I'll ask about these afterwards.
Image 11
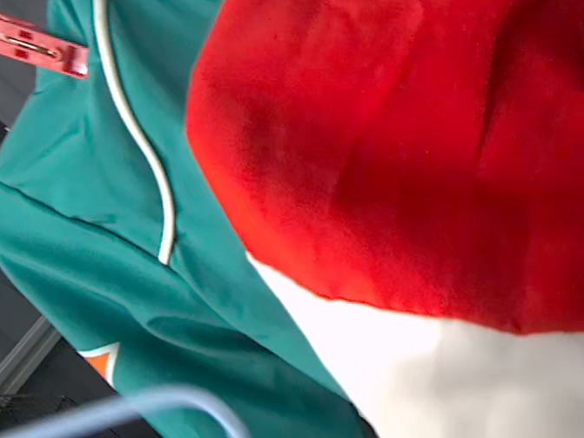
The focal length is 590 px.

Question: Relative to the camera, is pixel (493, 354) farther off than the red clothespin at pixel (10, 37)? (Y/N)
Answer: N

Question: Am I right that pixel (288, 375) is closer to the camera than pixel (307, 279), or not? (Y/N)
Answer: N

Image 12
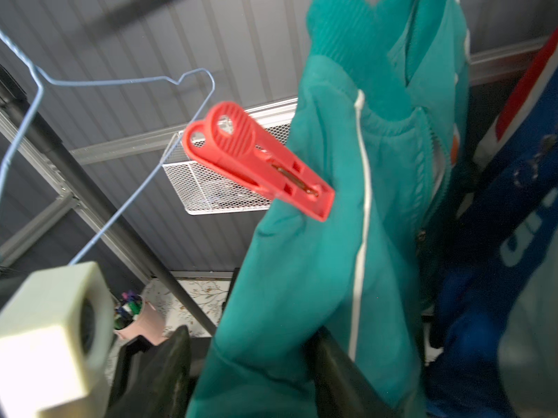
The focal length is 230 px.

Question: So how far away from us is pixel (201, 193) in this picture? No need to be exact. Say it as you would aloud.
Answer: Forty centimetres

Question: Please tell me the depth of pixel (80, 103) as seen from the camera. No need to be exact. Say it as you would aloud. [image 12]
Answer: Forty-five centimetres

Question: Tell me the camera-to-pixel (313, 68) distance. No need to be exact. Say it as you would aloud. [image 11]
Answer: Sixteen centimetres

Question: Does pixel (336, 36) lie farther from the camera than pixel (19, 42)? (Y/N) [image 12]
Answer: N

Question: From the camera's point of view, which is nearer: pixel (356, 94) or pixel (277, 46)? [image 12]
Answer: Pixel (356, 94)

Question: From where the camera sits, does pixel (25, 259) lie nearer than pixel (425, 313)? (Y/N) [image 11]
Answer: N

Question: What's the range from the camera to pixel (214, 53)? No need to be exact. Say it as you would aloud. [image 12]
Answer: Thirty-seven centimetres

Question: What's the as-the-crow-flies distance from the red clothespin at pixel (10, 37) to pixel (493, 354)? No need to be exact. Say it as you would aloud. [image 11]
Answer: Twenty-three centimetres

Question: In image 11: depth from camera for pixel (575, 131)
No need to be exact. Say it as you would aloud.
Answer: Fifteen centimetres

